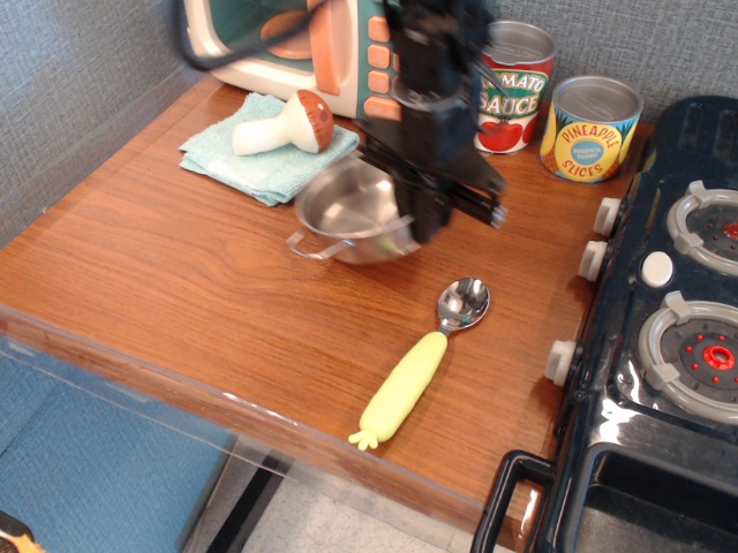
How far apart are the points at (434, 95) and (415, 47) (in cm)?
2.7
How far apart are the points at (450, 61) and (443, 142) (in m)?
0.050
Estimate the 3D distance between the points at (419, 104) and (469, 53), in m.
0.035
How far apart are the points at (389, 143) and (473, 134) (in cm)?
5.0
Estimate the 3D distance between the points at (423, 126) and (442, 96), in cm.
2.3
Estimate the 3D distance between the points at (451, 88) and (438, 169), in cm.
4.8
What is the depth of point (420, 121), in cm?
37.6
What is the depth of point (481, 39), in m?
0.353
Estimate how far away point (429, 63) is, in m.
0.347
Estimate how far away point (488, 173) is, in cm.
38.9
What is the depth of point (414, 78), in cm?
35.8
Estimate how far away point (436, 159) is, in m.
0.390
